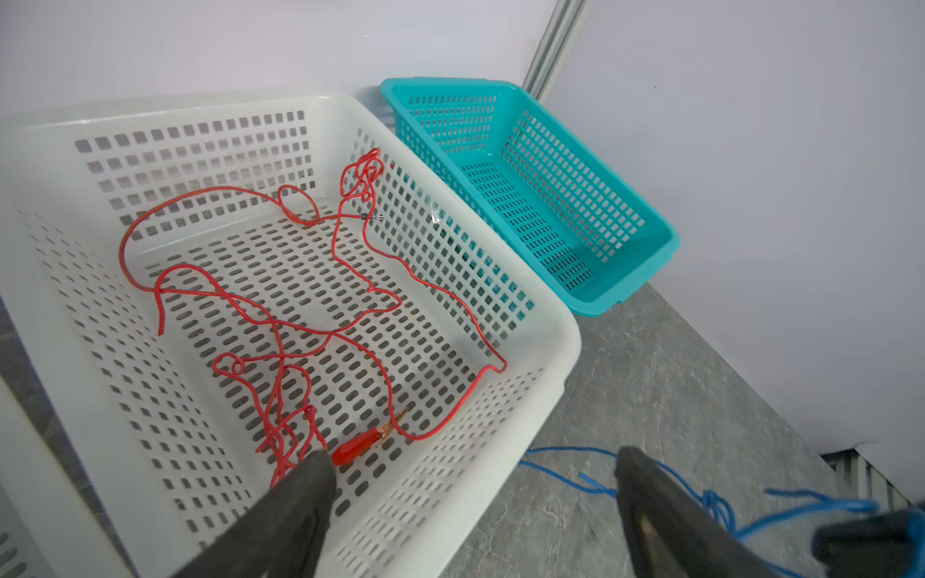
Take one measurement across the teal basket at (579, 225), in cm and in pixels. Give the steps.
Real size ≈ 35.5 cm
Edges: (432, 78), (640, 286)
Apparent size = √((640 - 432)² + (286 - 78)²) = 294 px
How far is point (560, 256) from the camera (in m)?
0.480
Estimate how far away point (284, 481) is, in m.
0.078
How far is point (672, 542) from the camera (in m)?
0.070
